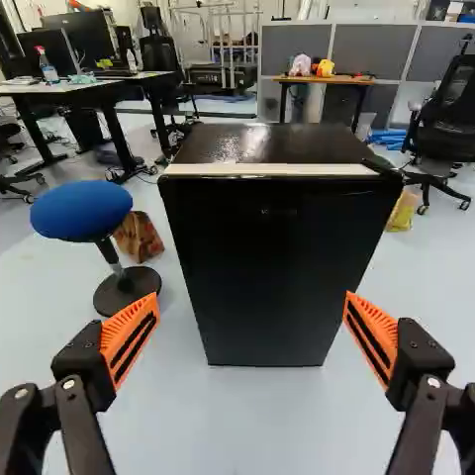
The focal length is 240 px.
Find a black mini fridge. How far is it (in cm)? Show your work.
Location: (263, 272)
Edges: (176, 245), (376, 245)
Size in pixels = 376 - 176 = 200 px
Actual size: about 44.7 cm
Distance = focal length * actual size / size in pixels = 240 * 44.7 / 200 = 53.6 cm
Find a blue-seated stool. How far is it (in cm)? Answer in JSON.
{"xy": [80, 211], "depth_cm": 75.3}
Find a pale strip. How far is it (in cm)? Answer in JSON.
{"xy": [269, 170], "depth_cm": 47.0}
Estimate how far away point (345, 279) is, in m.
0.599
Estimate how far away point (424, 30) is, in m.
2.237
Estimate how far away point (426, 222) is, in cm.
167.5
